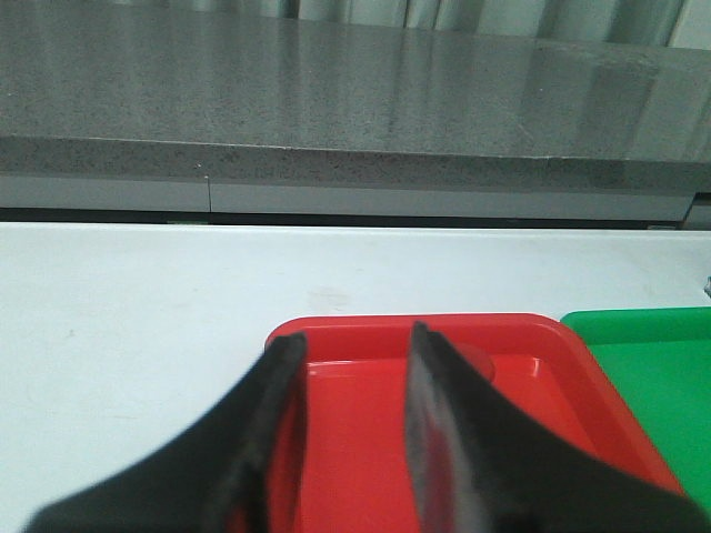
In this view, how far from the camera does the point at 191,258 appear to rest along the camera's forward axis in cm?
56.4

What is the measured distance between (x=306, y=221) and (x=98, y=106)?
0.267 m

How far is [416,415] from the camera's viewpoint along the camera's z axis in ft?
0.353

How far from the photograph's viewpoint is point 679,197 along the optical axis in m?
0.674

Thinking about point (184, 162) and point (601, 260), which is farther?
point (601, 260)

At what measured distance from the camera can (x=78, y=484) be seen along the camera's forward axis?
0.350 m

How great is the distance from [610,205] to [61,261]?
619mm

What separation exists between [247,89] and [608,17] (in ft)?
2.975

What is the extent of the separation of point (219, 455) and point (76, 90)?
2.294 ft

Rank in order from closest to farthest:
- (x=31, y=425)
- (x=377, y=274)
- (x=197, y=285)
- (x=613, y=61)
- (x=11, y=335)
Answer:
(x=31, y=425) → (x=11, y=335) → (x=197, y=285) → (x=377, y=274) → (x=613, y=61)

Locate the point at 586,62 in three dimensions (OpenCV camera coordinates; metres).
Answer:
(0.446, -0.348, 1.066)

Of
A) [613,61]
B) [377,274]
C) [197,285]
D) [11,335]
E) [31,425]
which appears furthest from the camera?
[613,61]

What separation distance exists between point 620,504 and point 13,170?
0.635 m

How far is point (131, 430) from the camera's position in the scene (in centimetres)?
38.9

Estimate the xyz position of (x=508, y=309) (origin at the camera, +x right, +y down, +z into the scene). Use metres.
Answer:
(0.151, 0.067, 0.543)

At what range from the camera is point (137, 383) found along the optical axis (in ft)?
1.391

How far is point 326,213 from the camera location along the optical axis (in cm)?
64.4

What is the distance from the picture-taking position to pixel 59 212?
602 mm

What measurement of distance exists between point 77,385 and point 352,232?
0.325m

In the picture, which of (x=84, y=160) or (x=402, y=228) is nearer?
(x=84, y=160)

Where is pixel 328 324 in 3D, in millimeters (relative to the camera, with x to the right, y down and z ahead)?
(-23, 69, 453)

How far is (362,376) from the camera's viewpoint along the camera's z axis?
44.7cm

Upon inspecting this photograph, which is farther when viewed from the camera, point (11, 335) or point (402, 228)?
point (402, 228)
